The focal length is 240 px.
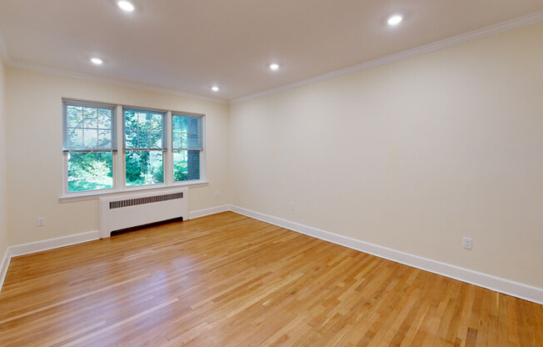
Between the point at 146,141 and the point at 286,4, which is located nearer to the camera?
the point at 286,4

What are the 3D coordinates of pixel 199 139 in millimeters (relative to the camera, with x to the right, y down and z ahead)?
(-1538, -720, 5035)

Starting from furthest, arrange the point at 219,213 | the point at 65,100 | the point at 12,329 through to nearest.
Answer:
1. the point at 219,213
2. the point at 65,100
3. the point at 12,329

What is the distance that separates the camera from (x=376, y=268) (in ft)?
9.18

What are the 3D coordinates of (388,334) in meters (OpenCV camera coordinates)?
(0.88, 1.21, 1.77)

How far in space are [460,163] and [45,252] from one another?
5.26 metres

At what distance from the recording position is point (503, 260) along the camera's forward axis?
231 centimetres

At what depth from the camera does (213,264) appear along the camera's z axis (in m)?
2.88

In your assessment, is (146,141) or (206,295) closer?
(206,295)

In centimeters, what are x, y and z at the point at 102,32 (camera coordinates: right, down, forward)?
(-167, -139, 233)

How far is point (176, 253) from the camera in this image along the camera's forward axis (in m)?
3.19

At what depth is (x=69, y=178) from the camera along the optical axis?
3.58 m

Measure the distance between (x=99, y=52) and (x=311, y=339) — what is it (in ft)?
12.0

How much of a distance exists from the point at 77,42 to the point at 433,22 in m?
3.61

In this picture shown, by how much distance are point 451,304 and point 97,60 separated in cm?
472

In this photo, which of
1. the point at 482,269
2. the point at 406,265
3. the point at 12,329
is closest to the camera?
the point at 12,329

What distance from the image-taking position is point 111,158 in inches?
154

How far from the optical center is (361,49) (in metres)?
2.74

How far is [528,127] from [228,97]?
4487mm

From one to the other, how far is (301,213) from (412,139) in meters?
2.04

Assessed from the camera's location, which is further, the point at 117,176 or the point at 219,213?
the point at 219,213

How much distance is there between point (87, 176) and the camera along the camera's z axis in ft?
12.2

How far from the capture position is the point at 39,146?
127 inches
